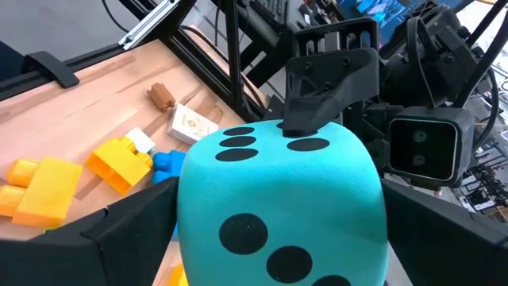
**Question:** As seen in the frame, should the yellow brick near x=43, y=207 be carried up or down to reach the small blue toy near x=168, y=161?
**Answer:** up

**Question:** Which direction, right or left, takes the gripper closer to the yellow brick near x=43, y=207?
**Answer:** left

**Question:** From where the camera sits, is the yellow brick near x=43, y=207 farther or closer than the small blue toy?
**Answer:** closer

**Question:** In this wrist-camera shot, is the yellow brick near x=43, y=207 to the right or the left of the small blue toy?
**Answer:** left

